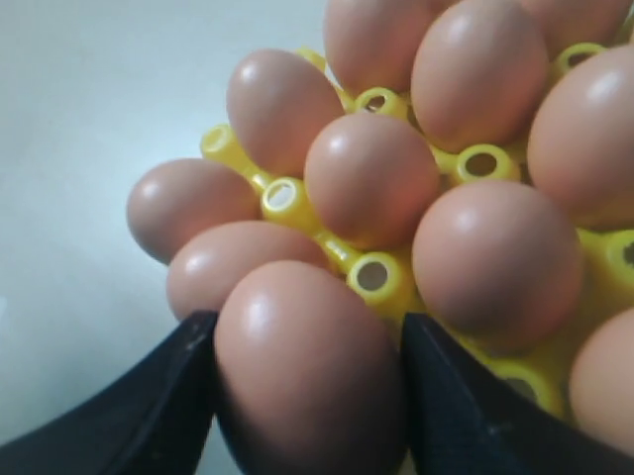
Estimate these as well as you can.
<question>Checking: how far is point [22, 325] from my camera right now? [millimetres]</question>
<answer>253 mm</answer>
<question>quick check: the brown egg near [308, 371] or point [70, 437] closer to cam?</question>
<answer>point [70, 437]</answer>
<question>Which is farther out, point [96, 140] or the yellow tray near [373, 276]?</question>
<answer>point [96, 140]</answer>
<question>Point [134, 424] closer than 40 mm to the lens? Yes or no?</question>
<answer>no</answer>
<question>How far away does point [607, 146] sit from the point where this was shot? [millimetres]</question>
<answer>124 mm</answer>
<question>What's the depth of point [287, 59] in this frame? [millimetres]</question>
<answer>177 mm</answer>
